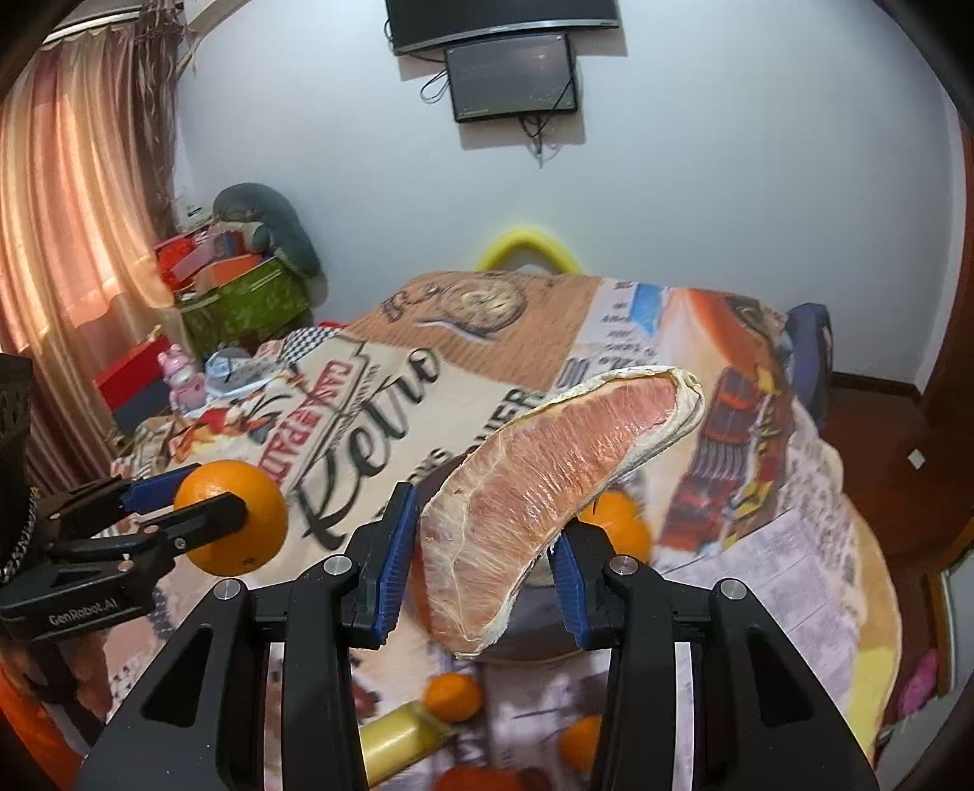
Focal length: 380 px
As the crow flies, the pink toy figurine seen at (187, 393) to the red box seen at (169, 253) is 37.8 inches.
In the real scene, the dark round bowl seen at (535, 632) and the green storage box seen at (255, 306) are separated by 59.1 inches, point to point.
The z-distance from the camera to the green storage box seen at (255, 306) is 50.3 inches.
